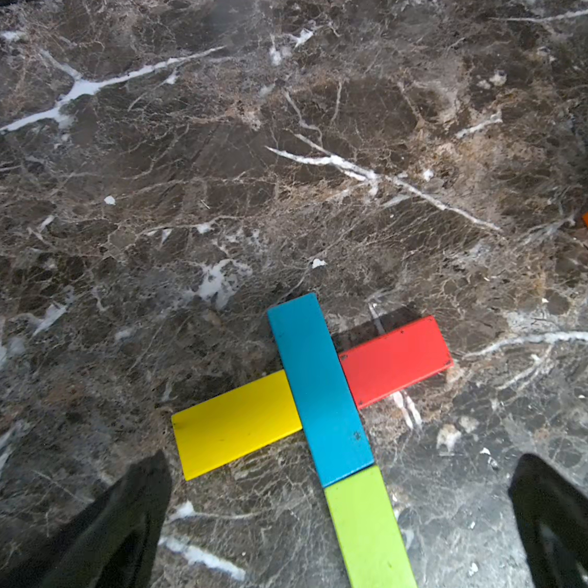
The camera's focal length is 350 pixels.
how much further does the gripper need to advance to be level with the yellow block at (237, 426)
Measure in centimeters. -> About 6.2cm.
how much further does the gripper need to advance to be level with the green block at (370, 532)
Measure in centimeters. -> About 3.6cm.
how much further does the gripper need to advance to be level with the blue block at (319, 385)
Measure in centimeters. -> About 7.8cm.
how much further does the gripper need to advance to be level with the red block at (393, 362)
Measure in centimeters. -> About 9.0cm.
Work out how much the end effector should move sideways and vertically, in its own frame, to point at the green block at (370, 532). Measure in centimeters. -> It's 1.8cm to the right and 9.3cm down in the gripper's frame.
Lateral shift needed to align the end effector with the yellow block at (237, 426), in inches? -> Should be 1.9in to the left.
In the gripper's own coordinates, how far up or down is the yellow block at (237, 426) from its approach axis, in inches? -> You'd move 2.2in down.
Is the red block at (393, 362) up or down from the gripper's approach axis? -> To aim directly at the red block at (393, 362), the end effector must shift, in its own frame, down.
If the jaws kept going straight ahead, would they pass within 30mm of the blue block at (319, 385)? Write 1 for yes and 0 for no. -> 0
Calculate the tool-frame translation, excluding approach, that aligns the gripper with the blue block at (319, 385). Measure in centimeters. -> To line the gripper up with the blue block at (319, 385) in its own frame, it should move 0.8cm to the left and 4.6cm down.
